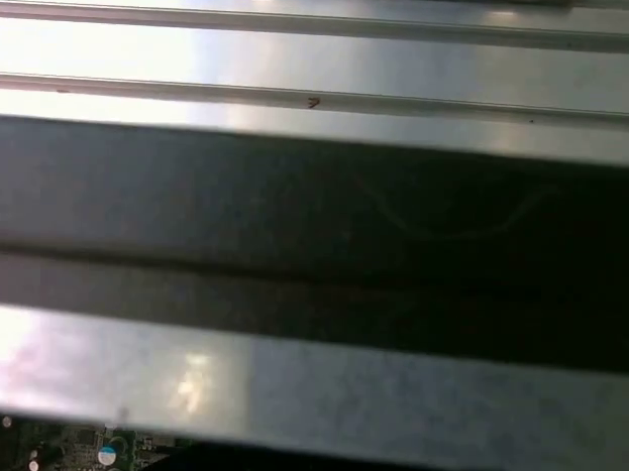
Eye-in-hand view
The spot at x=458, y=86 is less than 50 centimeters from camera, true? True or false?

True.

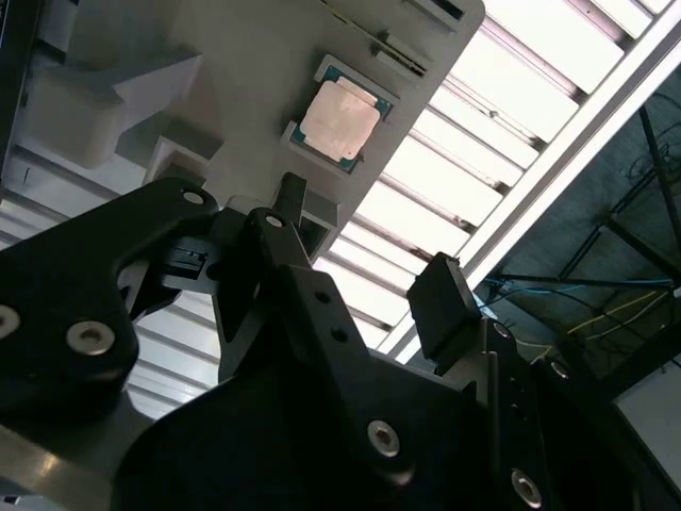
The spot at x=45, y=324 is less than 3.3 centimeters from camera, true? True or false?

False.

